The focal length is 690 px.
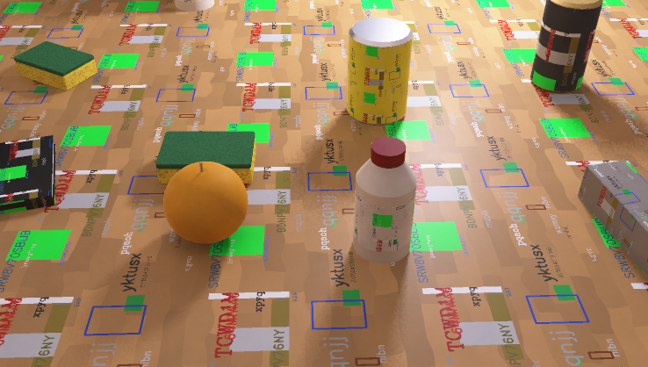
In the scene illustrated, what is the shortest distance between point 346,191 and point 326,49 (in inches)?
13.21

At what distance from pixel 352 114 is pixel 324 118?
3.5 cm

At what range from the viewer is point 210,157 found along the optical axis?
0.73 m

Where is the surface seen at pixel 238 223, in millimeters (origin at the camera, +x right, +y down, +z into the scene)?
(-80, 38, 645)

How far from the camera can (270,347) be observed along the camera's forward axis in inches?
22.23

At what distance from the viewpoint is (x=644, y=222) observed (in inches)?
24.78

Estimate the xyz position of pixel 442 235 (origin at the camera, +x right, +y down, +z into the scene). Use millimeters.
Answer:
(116, 51, 675)

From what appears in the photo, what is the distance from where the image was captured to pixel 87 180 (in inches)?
29.35

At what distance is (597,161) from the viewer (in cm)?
77.5

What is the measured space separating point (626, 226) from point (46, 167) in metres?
0.60

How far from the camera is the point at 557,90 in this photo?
2.927 ft

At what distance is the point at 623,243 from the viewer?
25.87 inches

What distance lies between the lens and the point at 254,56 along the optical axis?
0.98 m

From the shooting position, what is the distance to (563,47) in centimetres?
85.7

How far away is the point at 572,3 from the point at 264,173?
423 mm

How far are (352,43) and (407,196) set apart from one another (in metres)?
0.26

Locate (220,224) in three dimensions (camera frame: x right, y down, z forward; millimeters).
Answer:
(-94, 37, 627)
